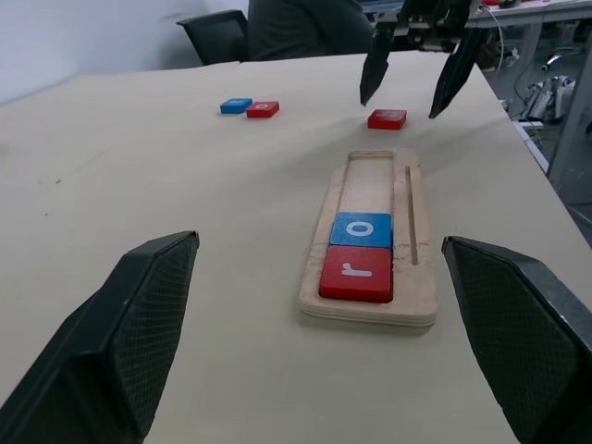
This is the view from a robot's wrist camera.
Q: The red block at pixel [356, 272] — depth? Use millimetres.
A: 169 millimetres or so.
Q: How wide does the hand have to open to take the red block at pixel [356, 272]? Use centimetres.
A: 3.2 centimetres wide.
